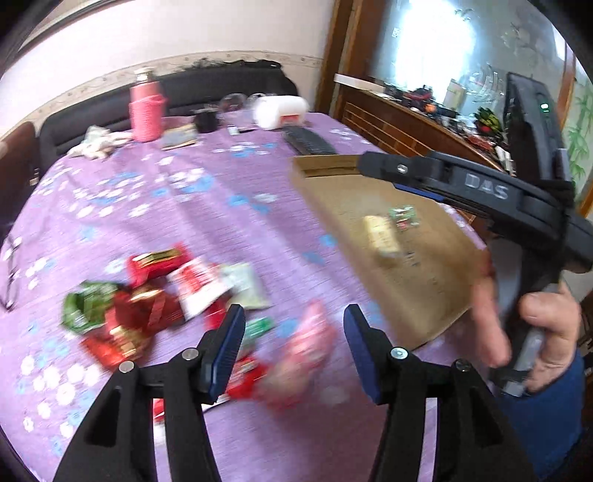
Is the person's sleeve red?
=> No, the sleeve is blue.
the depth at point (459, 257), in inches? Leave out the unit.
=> 11.5
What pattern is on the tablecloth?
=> It has white and blue flowers on a purple background.
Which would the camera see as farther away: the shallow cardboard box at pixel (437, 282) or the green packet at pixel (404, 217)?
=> green packet
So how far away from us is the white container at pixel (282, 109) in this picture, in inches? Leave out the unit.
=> 17.8
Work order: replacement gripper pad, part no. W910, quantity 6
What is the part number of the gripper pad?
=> W910
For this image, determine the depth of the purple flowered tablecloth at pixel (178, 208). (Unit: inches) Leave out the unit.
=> 10.6
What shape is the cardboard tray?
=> Rectangular, with low sides
